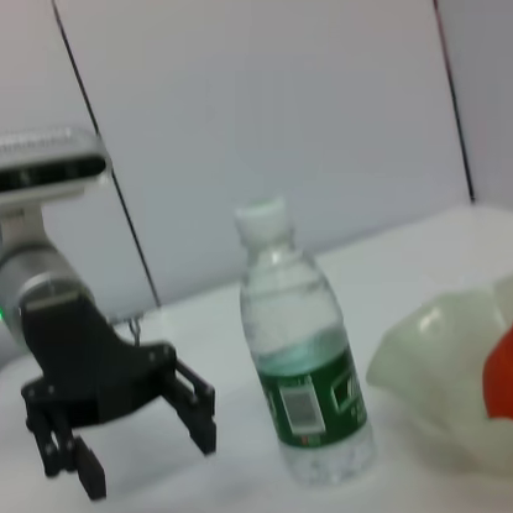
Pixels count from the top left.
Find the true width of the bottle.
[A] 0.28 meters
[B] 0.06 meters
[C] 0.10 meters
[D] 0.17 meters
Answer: [B]
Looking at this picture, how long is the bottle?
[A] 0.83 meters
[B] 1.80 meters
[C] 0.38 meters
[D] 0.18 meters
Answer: [D]
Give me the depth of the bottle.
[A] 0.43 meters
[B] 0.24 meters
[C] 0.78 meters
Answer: [A]
